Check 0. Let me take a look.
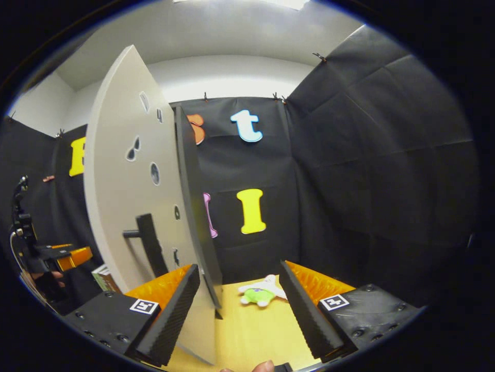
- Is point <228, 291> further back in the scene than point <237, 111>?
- No.
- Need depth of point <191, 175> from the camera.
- 51.2cm.
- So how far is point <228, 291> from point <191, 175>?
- 67.9cm.
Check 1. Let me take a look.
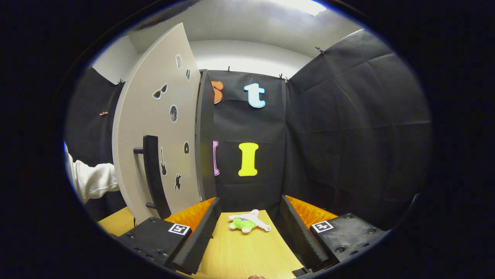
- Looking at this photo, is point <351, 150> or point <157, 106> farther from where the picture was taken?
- Point <351, 150>.
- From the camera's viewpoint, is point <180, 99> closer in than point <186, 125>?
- Yes.
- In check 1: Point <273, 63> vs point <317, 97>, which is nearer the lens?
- Point <317, 97>.
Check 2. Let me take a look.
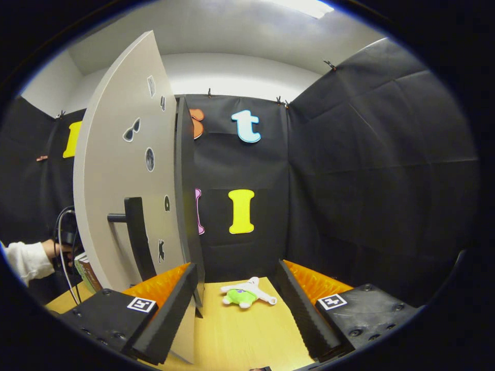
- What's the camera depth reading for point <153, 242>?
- 22.7cm.
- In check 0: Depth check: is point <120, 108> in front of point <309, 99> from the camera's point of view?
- Yes.
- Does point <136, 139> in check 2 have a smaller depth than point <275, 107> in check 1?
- Yes.
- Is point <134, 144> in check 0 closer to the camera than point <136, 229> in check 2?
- No.
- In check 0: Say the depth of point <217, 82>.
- 106.6cm.
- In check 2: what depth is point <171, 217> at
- 36.7cm.
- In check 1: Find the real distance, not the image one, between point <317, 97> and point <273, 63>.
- 87.5cm.
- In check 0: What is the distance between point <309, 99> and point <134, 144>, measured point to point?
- 95.1cm.
